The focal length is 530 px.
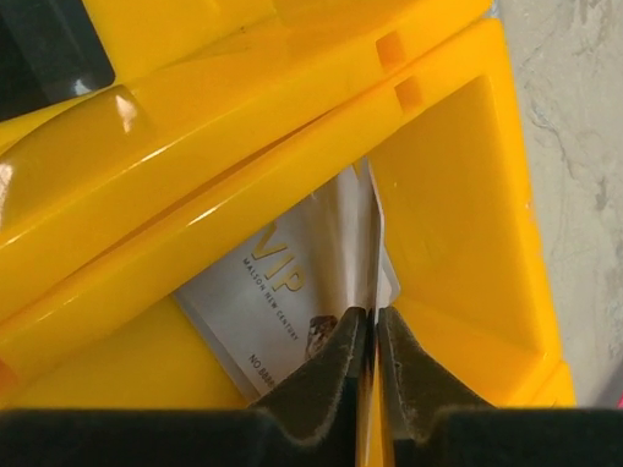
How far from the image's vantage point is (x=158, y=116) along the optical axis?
0.10 metres

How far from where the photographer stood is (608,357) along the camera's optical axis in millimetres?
380

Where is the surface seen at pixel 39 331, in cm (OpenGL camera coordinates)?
(-3.8, -1.4, -7.9)

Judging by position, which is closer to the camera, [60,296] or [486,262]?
[60,296]

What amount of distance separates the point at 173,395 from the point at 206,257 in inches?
4.09

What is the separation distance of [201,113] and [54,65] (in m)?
0.07

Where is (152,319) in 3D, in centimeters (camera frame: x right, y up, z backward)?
(-4.9, -2.7, -17.0)

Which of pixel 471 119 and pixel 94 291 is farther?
pixel 471 119

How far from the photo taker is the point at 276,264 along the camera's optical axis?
0.18 meters

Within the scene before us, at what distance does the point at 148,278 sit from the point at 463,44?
82mm

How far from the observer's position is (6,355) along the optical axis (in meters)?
0.08

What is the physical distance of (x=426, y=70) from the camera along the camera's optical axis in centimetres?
11.1

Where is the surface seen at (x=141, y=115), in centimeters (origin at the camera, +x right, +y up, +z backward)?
(-3.4, 2.4, -11.3)

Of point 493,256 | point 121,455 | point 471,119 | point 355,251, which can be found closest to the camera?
point 121,455

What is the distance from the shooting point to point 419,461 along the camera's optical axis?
1.65 inches

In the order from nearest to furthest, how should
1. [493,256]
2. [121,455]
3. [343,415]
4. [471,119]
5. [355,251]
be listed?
[121,455] < [343,415] < [471,119] < [493,256] < [355,251]

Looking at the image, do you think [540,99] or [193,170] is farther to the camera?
[540,99]

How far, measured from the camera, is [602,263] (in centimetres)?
34.3

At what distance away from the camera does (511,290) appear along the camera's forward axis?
0.16 m

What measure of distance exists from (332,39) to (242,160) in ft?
0.11

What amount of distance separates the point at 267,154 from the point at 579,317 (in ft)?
1.03

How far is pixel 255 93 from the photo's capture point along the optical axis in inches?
3.68

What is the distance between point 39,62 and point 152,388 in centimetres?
9.9
